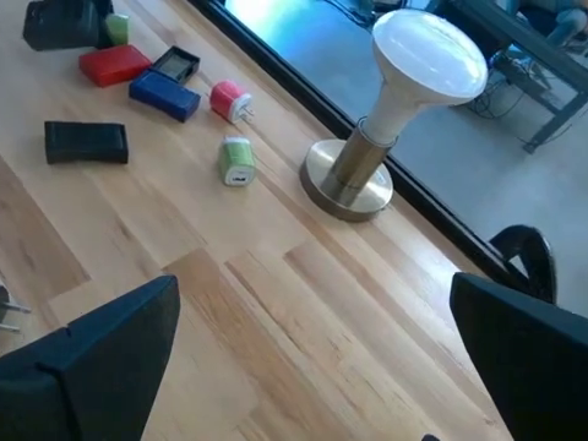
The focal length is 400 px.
Prompt: I need to know which is nearer the camera, the point at (295,404) or the point at (577,156).
A) the point at (295,404)
B) the point at (577,156)
Response: A) the point at (295,404)

Prompt: Distance, the point at (54,281) to the point at (572,115)?
A) 2.177 m
B) 7.595 m
C) 3.302 m
D) 5.008 m
Response: C) 3.302 m

Prompt: Which object lies further away from the lens, the point at (292,162) or the point at (298,377)?
A) the point at (292,162)
B) the point at (298,377)
Response: A) the point at (292,162)

Prompt: Distance of the point at (572,115) from camera < 5 m?
A) No
B) Yes
Response: B) Yes

